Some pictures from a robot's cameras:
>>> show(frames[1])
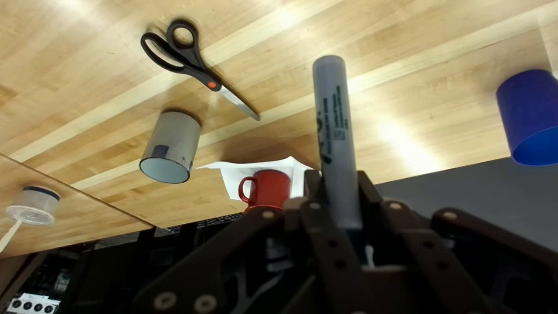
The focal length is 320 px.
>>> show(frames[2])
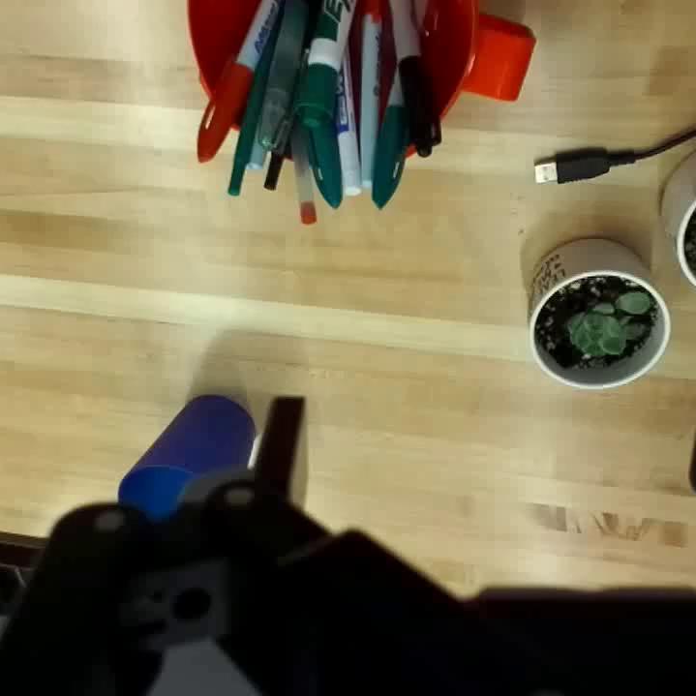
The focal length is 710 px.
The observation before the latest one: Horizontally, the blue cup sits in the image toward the right.
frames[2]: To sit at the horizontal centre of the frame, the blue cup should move right.
